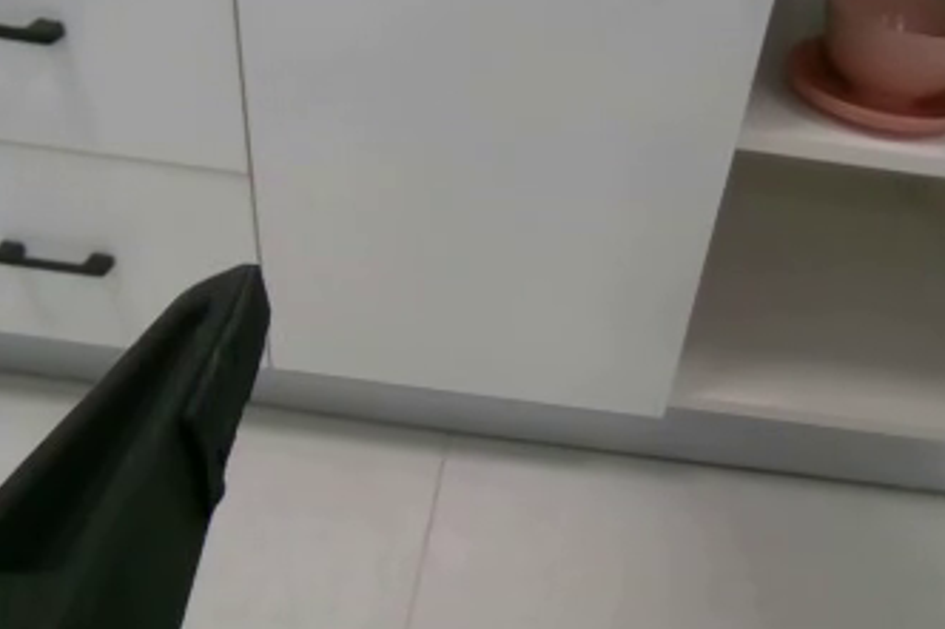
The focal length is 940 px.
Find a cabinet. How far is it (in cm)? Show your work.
Location: (505, 81)
Edge pixels: (249, 119), (741, 119)
Size in the image = 741 - 249 = 492 px
True size: about 38.3 cm
Depth = focal length * true size / size in the image = 940 * 38.3 / 492 = 73.2 cm
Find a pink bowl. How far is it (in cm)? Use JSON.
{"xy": [909, 38], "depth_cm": 74.3}
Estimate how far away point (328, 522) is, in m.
0.892
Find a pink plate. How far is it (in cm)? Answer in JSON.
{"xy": [878, 112], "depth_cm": 76.6}
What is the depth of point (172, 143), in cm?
75.4
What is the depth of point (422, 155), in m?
0.742
